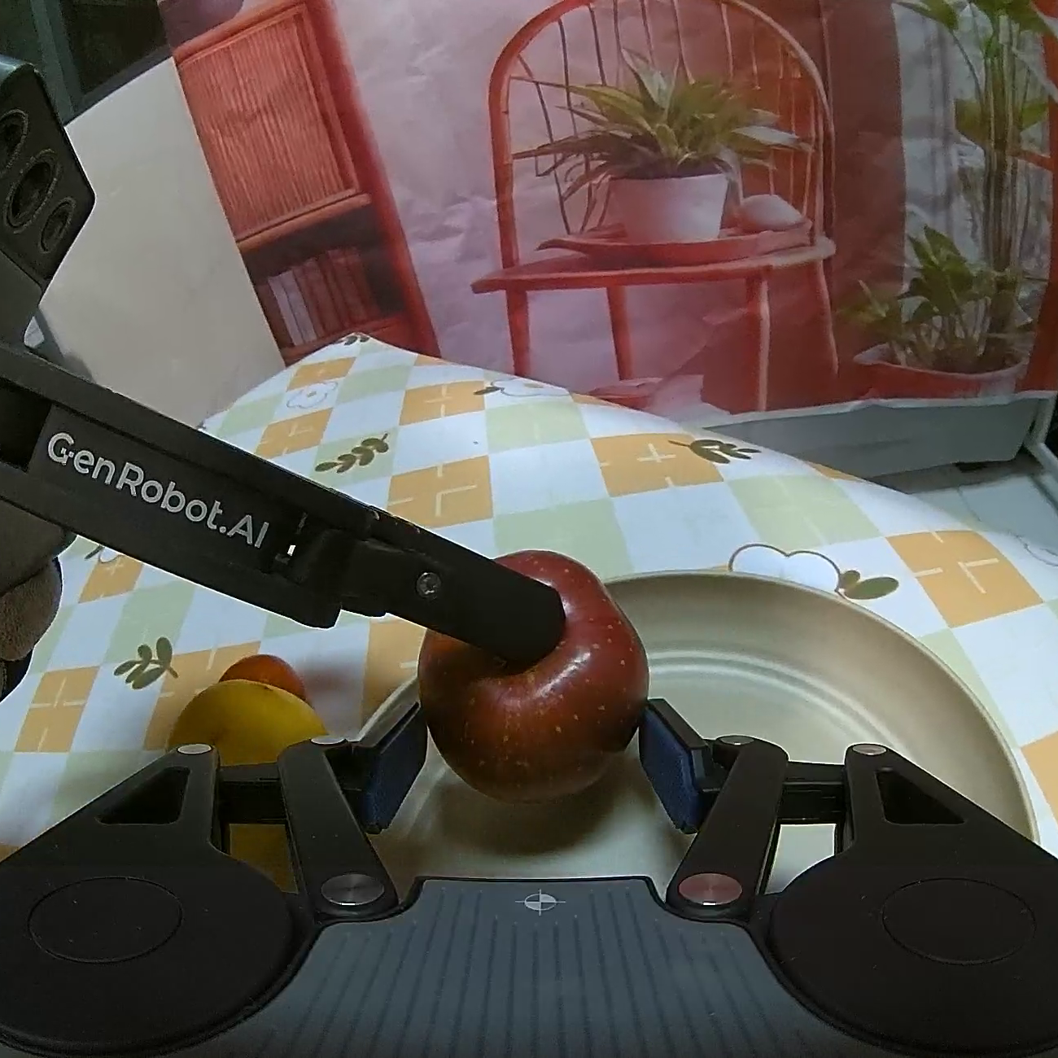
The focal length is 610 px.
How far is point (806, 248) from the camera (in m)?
0.64
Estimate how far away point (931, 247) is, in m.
0.61
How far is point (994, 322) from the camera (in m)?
0.67
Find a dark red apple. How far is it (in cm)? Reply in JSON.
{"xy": [540, 732], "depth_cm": 12.2}
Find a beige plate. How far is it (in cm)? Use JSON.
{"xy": [793, 666], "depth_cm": 17.7}
